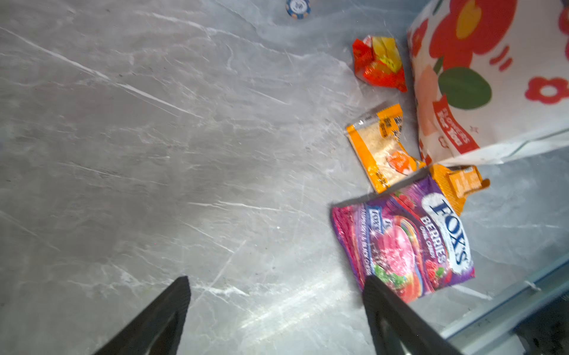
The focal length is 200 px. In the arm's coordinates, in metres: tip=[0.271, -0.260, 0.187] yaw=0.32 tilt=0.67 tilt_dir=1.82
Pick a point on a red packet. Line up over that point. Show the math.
Red packet: at (379, 65)
Where the gripper would land: (268, 243)
Error right in the image ~ 0.150 m
Error up in the image ~ 0.221 m
Image right, in the arm's axes = (cos(yaw), sin(yaw)) = (cos(0.32), sin(0.32)) = (0.949, 0.315)
Image up, in the arm's axes = (-sin(yaw), cos(yaw)) = (-0.315, 0.949)
Move = error right * image right + error up * image up = 0.150 * (0.949, 0.315) + 0.221 * (-0.315, 0.949) = (0.073, 0.257) m
Target = tip + move = (0.271, -0.260) + (0.073, 0.257) = (0.344, -0.003) m
Length of the move = sqrt(0.073**2 + 0.257**2) = 0.267 m
Already lined up (within 0.02 m)? 0.267 >= 0.02, so no
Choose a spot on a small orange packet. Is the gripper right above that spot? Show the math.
Small orange packet: at (459, 183)
Where the gripper would land: (268, 243)
Error right in the image ~ 0.262 m
Error up in the image ~ 0.072 m
Image right, in the arm's axes = (cos(yaw), sin(yaw)) = (cos(0.32), sin(0.32)) = (0.949, 0.315)
Image up, in the arm's axes = (-sin(yaw), cos(yaw)) = (-0.315, 0.949)
Move = error right * image right + error up * image up = 0.262 * (0.949, 0.315) + 0.072 * (-0.315, 0.949) = (0.226, 0.151) m
Target = tip + move = (0.271, -0.260) + (0.226, 0.151) = (0.497, -0.109) m
Length of the move = sqrt(0.226**2 + 0.151**2) = 0.272 m
Lined up (within 0.02 m)? 0.272 >= 0.02, so no
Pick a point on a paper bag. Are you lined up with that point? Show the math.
Paper bag: at (492, 92)
Where the gripper would land: (268, 243)
Error right in the image ~ 0.205 m
Error up in the image ~ 0.135 m
Image right, in the arm's axes = (cos(yaw), sin(yaw)) = (cos(0.32), sin(0.32)) = (0.949, 0.315)
Image up, in the arm's axes = (-sin(yaw), cos(yaw)) = (-0.315, 0.949)
Move = error right * image right + error up * image up = 0.205 * (0.949, 0.315) + 0.135 * (-0.315, 0.949) = (0.152, 0.193) m
Target = tip + move = (0.271, -0.260) + (0.152, 0.193) = (0.423, -0.067) m
Length of the move = sqrt(0.152**2 + 0.193**2) = 0.246 m
Lined up (within 0.02 m)? 0.246 >= 0.02, so no
